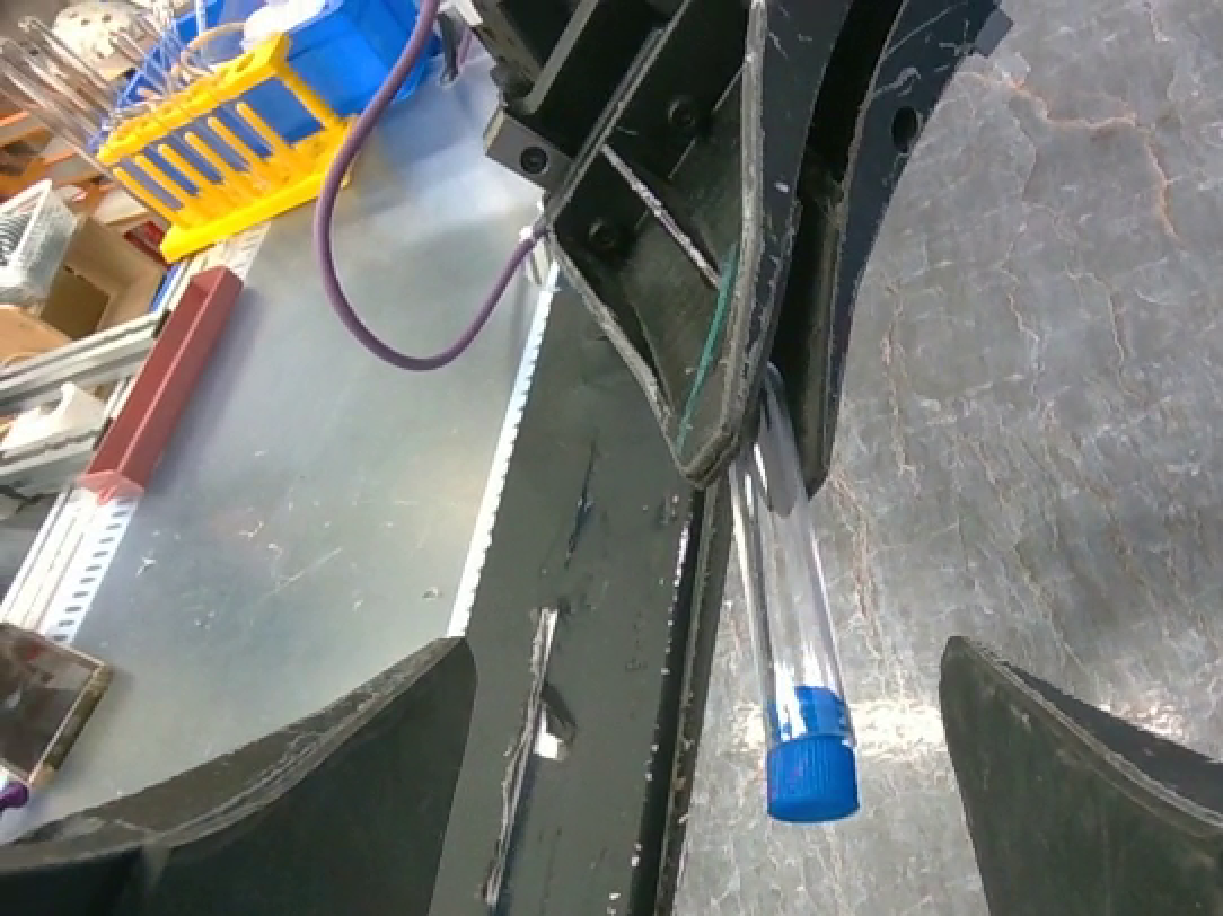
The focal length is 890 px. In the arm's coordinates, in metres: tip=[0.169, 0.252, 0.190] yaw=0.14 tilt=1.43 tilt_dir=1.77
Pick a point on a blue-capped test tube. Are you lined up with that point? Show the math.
Blue-capped test tube: at (804, 705)
Spot straight below the gripper: (935, 867)
Error right in the image ≈ 0.022 m (measured in the arm's xy plane; from this camera angle, the point appears left of the landing spot)
Error up in the image ≈ -0.016 m (measured in the arm's xy plane; from this camera angle, the point appears above the landing spot)
Image right, in the arm's axes = (cos(yaw), sin(yaw)) = (cos(0.14), sin(0.14)) = (0.990, 0.140)
Image up, in the arm's axes = (-sin(yaw), cos(yaw)) = (-0.140, 0.990)
Move = error right · image right + error up · image up = 0.022 · (0.990, 0.140) + (-0.016) · (-0.140, 0.990) = (0.024, -0.013) m
New position = tip + move = (0.169, 0.252) + (0.024, -0.013) = (0.193, 0.239) m
Distance to move = √(0.024² + (-0.013)²) = 0.027 m
Lined up (within 0.02 m)? 0.027 ≥ 0.02, so no
